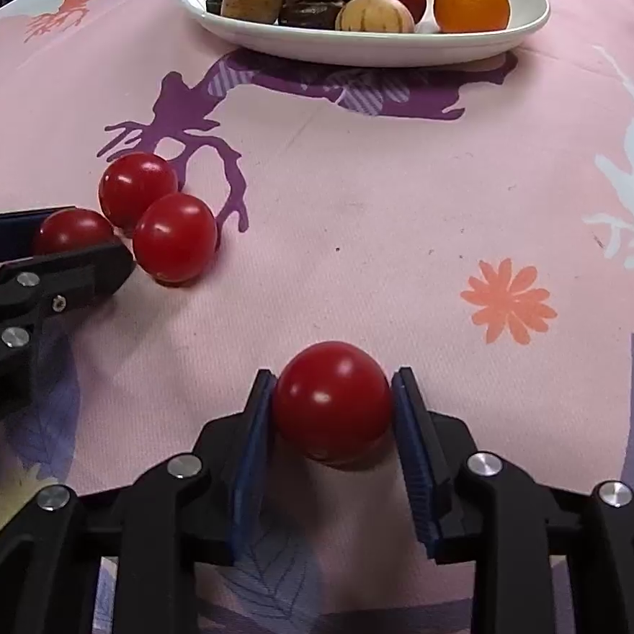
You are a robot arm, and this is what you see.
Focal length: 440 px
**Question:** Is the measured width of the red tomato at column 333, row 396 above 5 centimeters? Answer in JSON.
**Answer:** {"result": false}

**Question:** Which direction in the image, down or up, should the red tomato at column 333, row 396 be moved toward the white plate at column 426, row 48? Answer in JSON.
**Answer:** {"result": "up"}

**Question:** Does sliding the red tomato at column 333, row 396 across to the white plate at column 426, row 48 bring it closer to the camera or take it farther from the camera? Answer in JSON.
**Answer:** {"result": "farther"}

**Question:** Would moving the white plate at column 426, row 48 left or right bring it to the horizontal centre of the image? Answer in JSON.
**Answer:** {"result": "left"}

